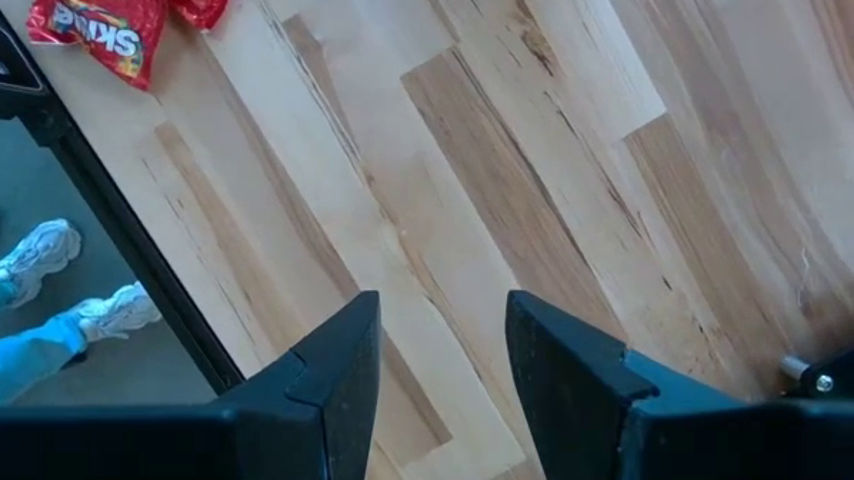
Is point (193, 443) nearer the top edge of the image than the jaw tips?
No.
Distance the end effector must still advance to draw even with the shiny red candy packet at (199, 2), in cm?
19.7 centimetres or so.
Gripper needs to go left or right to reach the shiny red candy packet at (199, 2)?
Pretty sure it's left.
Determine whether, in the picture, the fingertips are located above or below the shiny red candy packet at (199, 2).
In the picture, the fingertips are below the shiny red candy packet at (199, 2).
